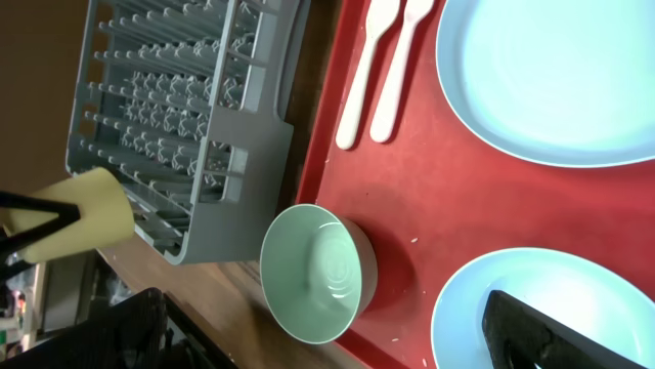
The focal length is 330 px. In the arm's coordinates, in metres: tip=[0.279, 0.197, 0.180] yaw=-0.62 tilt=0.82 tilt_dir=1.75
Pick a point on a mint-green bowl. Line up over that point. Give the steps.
Mint-green bowl: at (317, 262)
Where the gripper would land: (469, 257)
Gap right in the image ≈ -0.155 m
Gap up in the image ≈ -0.020 m
Image right, in the arm's axes = (cos(yaw), sin(yaw)) = (cos(-0.62), sin(-0.62)) = (0.814, -0.581)
Image up, in the arm's axes = (-sin(yaw), cos(yaw)) = (0.581, 0.814)
Move = gap right * image right + gap up * image up = -0.155 * (0.814, -0.581) + (-0.020) * (0.581, 0.814) = (-0.138, 0.074) m
New position = tip + move = (0.279, 0.197) + (-0.138, 0.074) = (0.141, 0.271) m
Distance to move = sqrt((-0.138)^2 + 0.074^2) = 0.157 m
Lined up already (within 0.02 m)? 0.157 >= 0.02, so no
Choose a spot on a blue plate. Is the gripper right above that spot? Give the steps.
Blue plate: at (556, 281)
Where the gripper would land: (469, 257)
Gap right in the image ≈ 0.045 m
Gap up in the image ≈ -0.015 m
Image right, in the arm's axes = (cos(yaw), sin(yaw)) = (cos(-0.62), sin(-0.62)) = (0.814, -0.581)
Image up, in the arm's axes = (-sin(yaw), cos(yaw)) = (0.581, 0.814)
Move = gap right * image right + gap up * image up = 0.045 * (0.814, -0.581) + (-0.015) * (0.581, 0.814) = (0.028, -0.038) m
New position = tip + move = (0.279, 0.197) + (0.028, -0.038) = (0.307, 0.159) m
Distance to move = sqrt(0.028^2 + (-0.038)^2) = 0.047 m
Lined up (within 0.02 m)? 0.047 >= 0.02, so no
